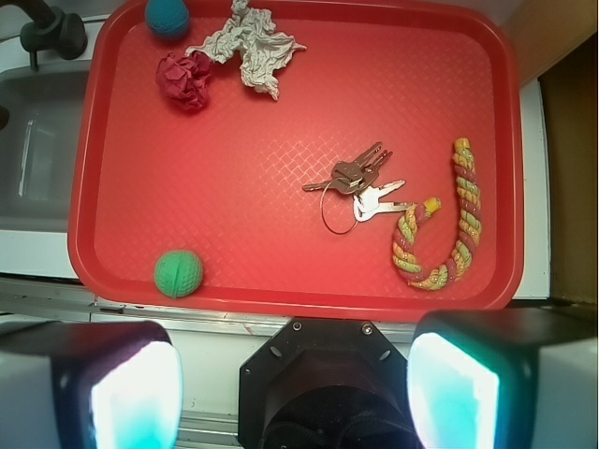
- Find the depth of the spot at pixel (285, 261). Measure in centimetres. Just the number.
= 30.2
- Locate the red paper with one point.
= (184, 81)
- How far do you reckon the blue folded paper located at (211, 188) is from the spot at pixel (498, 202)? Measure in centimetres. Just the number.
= No blue folded paper visible
